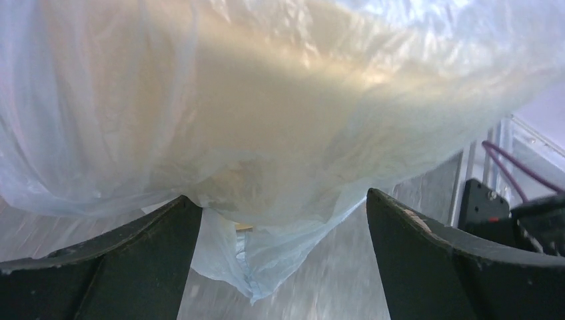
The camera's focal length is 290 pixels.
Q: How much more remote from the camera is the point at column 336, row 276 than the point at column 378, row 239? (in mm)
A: Depth difference is 156 mm.
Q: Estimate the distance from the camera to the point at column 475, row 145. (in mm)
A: It's roughly 454 mm from the lens.
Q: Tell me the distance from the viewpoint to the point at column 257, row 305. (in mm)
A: The point at column 257, row 305 sits about 251 mm away.
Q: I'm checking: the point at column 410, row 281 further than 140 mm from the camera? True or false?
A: False
